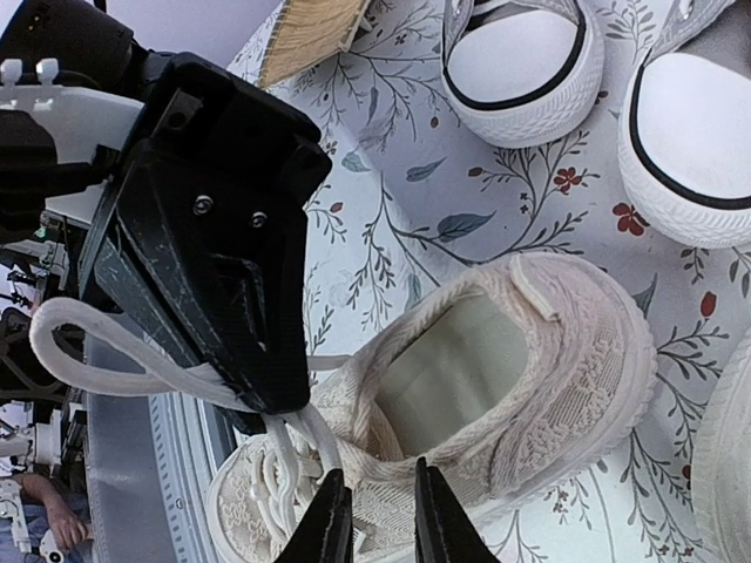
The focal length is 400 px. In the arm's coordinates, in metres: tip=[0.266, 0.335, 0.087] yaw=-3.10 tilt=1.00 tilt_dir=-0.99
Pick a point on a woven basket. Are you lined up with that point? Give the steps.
Woven basket: at (313, 29)
Spot straight below the gripper: (406, 478)
Gap right in the image: about -0.121 m
Gap up in the image: about 0.367 m
Image right, in the arm's axes = (cos(yaw), sin(yaw)) = (cos(-3.10), sin(-3.10)) = (-0.999, -0.042)
Image up, in the arm's axes = (-sin(yaw), cos(yaw)) = (0.042, -0.999)
Move = gap right * image right + gap up * image up = -0.121 * (-0.999, -0.042) + 0.367 * (0.042, -0.999) = (0.136, -0.362) m
Goal = tip + move = (0.266, 0.335) + (0.136, -0.362) = (0.402, -0.027) m
Distance to move = sqrt(0.136^2 + (-0.362)^2) = 0.387 m
Lined up (within 0.02 m)? 0.387 >= 0.02, so no
